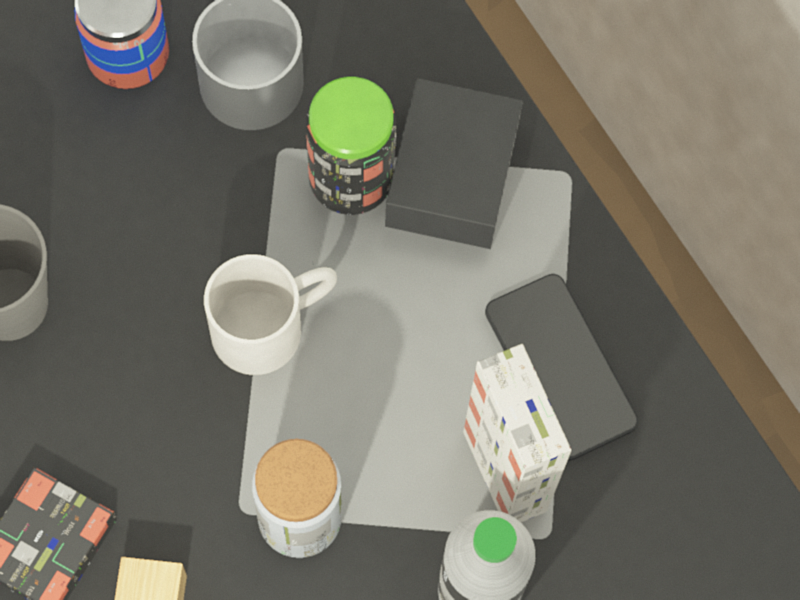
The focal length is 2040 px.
camera range to the jar at (351,145) - 157 cm.
measured depth of pixel (372,163) - 159 cm.
proximity winner pixel (754,61) vs pixel (400,185) - Pixel (400,185).
